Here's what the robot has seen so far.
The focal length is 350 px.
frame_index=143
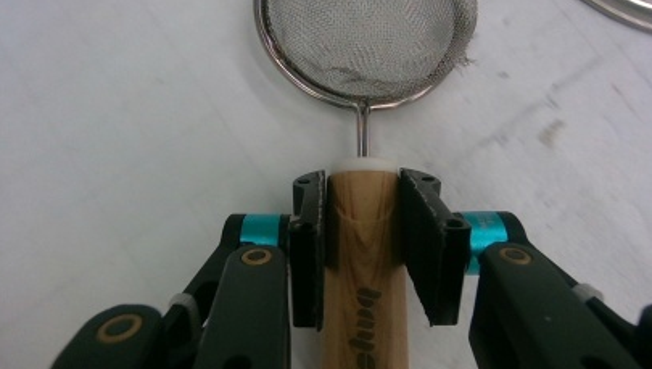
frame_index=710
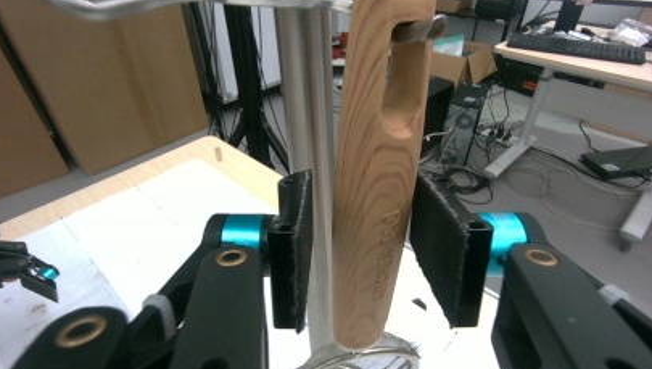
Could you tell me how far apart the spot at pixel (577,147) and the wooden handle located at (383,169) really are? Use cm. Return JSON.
{"result_cm": 226.4}
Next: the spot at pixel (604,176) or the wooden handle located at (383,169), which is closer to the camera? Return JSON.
{"result": "wooden handle located at (383,169)"}
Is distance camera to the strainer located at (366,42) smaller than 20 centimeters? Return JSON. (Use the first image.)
{"result": true}
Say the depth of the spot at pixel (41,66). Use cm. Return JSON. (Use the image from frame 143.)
{"result_cm": 11.9}
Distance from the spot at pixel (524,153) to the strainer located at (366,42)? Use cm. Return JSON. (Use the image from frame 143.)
{"result_cm": 6.4}
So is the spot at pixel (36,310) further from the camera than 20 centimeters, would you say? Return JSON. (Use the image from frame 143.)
{"result": false}
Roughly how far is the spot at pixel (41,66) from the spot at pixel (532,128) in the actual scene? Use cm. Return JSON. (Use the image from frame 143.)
{"result_cm": 16.8}
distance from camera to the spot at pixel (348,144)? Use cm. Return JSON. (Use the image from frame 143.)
{"result_cm": 11.7}
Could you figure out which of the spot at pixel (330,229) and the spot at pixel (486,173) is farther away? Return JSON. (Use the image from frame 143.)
{"result": "spot at pixel (486,173)"}
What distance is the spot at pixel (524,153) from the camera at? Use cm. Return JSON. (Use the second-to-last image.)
{"result_cm": 11.7}
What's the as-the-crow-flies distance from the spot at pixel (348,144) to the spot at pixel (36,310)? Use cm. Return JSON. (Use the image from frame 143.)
{"result_cm": 11.3}
